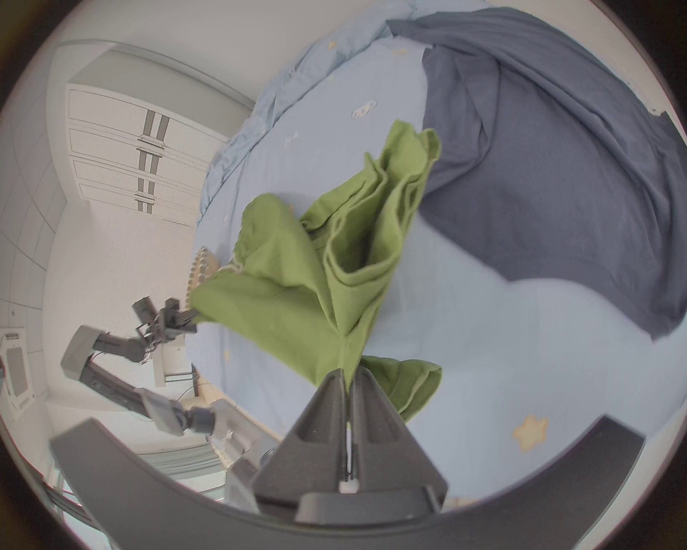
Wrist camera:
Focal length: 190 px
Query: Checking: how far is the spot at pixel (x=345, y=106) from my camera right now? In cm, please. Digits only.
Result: 29.4
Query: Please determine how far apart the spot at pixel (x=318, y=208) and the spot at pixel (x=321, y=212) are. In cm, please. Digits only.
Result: 0.8
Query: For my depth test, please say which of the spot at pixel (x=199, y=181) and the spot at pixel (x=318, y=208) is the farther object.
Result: spot at pixel (x=199, y=181)
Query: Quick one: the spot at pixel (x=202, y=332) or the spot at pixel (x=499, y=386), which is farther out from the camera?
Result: spot at pixel (x=202, y=332)
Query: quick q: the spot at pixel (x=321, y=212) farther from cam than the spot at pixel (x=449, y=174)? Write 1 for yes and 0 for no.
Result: 1
